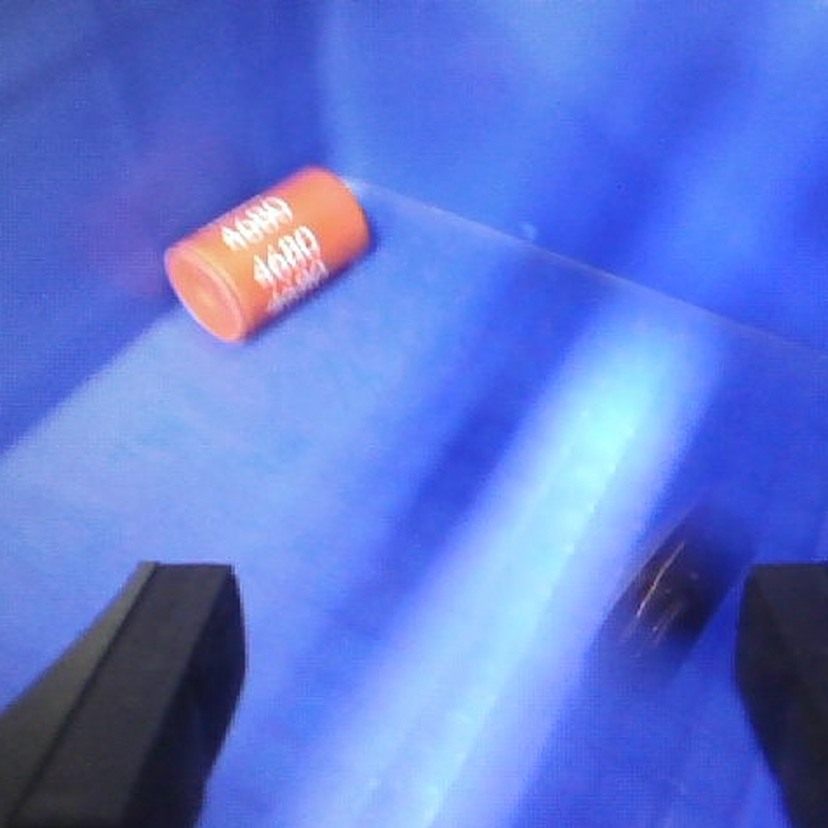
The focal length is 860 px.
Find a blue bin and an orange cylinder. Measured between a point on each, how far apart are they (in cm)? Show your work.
Blue bin: pixel (508, 159), depth ~ 41.5 cm
Orange cylinder: pixel (263, 253), depth ~ 38.9 cm
Gap in the image plane ~ 12.2 cm
Depth gap = 41.5 - 38.9 = 2.6 cm
Total distance = sqrt(gap in the image plane**2 + depth gap**2) = sqrt(12.2**2 + 2.6**2) = 12.5 cm
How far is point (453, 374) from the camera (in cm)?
39.0
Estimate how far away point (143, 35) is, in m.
0.341
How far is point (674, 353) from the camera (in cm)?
40.9
